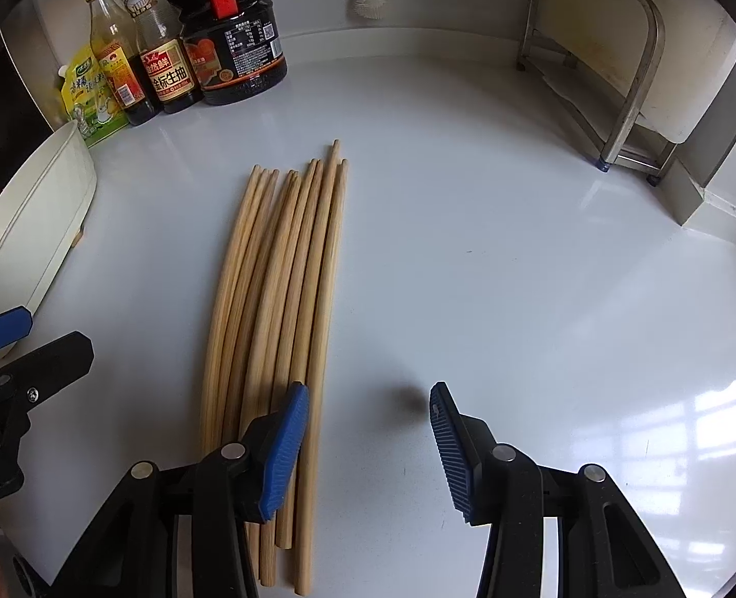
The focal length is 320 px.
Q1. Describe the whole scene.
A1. A bundle of long chopsticks lies on a shiny white counter, with the black and blue fingers of a gripper in the foreground. Bottles, a jar and a yellow-green pouch stand at the back left, near a pale container at the left edge. A metal rack holding a pale board-like object is at the upper right.

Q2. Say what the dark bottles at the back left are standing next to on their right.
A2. They are standing next to a large dark jar with a red piece on top.

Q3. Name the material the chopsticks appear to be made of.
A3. Wood, possibly bamboo.

Q4. Find the depth of the white counter at [521, 278]. Round it.
A4. 15 centimetres

